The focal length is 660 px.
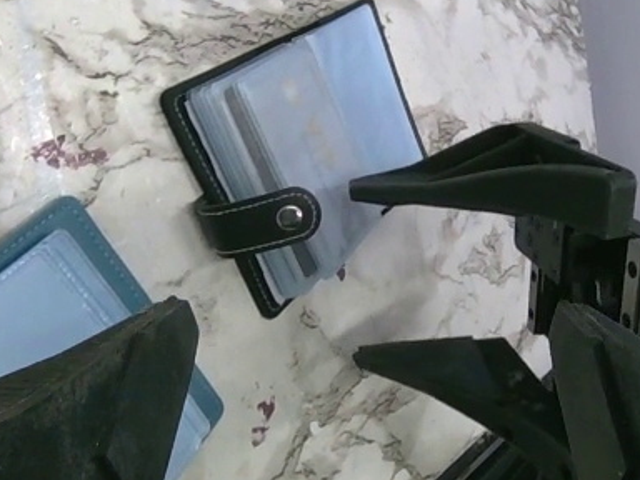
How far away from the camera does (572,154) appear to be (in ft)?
0.763

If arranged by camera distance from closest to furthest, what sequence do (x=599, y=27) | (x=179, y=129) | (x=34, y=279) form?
(x=34, y=279) → (x=179, y=129) → (x=599, y=27)

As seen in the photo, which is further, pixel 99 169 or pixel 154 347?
pixel 99 169

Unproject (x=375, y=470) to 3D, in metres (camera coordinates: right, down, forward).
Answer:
(0.030, 0.122, 0.344)

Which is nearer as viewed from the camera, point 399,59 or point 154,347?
point 154,347

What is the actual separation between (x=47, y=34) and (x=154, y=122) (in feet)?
0.151

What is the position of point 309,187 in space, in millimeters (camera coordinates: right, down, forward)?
(-4, -23, 289)

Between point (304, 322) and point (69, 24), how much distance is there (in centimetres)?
15.6

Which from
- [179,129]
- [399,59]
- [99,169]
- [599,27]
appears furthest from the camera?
[599,27]

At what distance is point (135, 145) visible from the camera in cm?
24.7

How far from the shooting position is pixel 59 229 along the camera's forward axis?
0.212m

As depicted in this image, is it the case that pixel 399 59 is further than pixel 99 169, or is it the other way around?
pixel 399 59

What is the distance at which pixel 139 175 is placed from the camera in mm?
248

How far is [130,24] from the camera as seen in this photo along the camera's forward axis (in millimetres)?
248

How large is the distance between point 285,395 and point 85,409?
201mm

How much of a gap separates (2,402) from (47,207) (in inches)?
5.46

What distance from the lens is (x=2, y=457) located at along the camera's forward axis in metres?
0.082

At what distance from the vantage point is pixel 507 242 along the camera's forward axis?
48.1cm

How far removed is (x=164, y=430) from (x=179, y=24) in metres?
0.182

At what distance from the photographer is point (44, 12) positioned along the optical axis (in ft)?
0.736

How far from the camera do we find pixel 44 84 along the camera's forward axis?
0.731ft

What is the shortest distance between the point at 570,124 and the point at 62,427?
0.599 meters

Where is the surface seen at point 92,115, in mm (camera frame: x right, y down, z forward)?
(-77, -43, 235)
